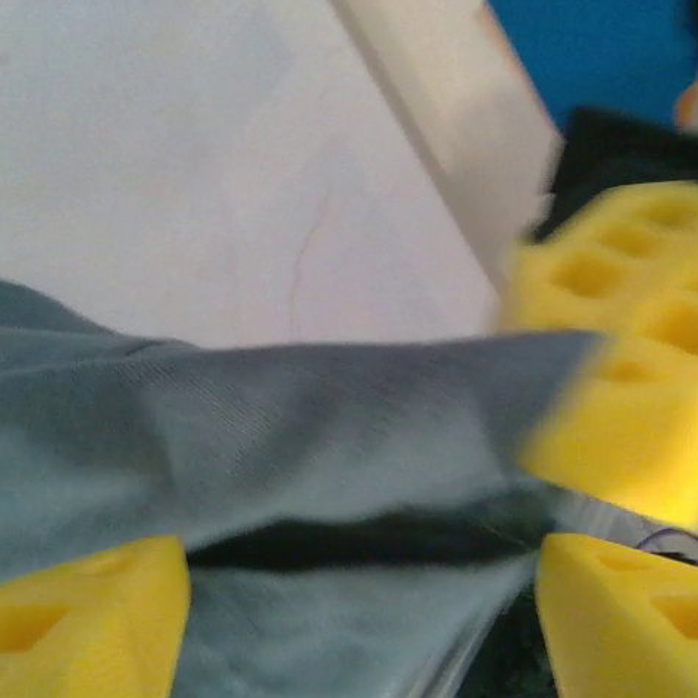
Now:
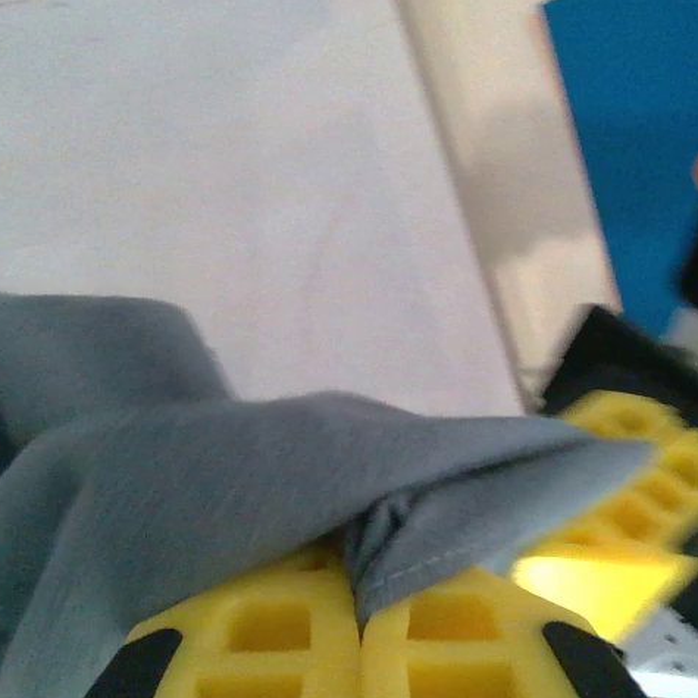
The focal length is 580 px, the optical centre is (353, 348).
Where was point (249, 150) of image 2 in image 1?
[211, 169]
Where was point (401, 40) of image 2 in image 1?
[359, 60]
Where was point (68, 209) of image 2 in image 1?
[27, 235]
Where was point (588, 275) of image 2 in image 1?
hidden
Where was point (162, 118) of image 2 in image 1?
[117, 146]
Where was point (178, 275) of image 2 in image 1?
[150, 289]
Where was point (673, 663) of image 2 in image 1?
out of view
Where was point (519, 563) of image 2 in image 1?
moved
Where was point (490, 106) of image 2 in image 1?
[458, 106]
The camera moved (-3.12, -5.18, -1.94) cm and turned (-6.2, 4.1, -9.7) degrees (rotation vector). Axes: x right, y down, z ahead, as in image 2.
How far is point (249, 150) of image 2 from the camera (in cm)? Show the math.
Match in image 1: (211, 169)
Lens distortion: small
Corrected for the turn = (211, 169) rotated by (6.2, -4.1, 9.7) degrees = (199, 67)
Disparity in y = 67 - 150 = -83 px
Pixels from centre = 67 - 348 = -281 px
Depth = (focal length * move down - pixels from centre * move ahead) / disparity = (580 * (-5.18) - (-281) * (-1.94)) / (-83) = (-3004.4 - 545.14) / (-83) = -3549.54 / (-83) = 42.8 cm
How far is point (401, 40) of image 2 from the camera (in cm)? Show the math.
Match in image 1: (359, 60)
Lens distortion: small
Corrected for the turn = (359, 60) rotated by (6.2, -4.1, 9.7) degrees = (374, -20)
Disparity in y = -20 - 40 = -60 px
Pixels from centre = -20 - 348 = -368 px
Depth = (focal length * move down - pixels from centre * move ahead) / disparity = (580 * (-5.18) - (-368) * (-1.94)) / (-60) = (-3004.4 - 713.92) / (-60) = -3718.32 / (-60) = 62.0 cm
